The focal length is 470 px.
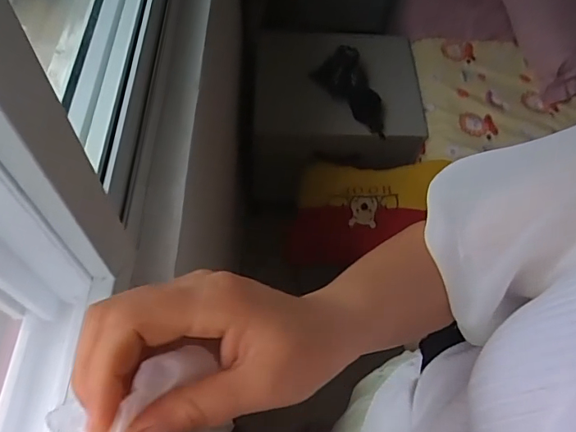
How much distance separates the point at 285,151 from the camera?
1.274m

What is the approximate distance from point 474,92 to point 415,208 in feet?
1.568

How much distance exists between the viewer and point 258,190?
1320 mm

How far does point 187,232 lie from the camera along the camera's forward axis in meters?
1.255

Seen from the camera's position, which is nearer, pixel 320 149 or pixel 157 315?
pixel 157 315

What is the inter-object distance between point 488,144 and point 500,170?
3.169ft

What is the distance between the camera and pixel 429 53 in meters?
1.395

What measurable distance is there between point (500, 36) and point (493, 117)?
371 mm

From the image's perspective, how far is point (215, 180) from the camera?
1284mm

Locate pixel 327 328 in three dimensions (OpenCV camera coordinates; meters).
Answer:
(0.020, 0.057, 0.235)

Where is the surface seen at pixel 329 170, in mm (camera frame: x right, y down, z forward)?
(115, -127, 1299)

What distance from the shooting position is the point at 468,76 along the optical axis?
4.460ft

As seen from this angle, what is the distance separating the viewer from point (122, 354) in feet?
0.566

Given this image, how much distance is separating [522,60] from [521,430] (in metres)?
1.490

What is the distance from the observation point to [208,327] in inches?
7.38

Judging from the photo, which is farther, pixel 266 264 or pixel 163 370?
pixel 266 264

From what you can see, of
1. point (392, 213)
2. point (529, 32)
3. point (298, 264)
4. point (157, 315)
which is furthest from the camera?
point (529, 32)

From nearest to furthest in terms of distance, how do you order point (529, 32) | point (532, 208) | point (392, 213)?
point (532, 208) → point (392, 213) → point (529, 32)

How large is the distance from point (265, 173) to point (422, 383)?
942 millimetres

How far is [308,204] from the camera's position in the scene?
123.6cm

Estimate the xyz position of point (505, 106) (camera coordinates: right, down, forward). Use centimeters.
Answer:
(59.0, -29.7, 126.3)

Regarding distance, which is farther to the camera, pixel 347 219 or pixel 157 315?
pixel 347 219

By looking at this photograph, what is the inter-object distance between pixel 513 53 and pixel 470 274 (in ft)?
4.437
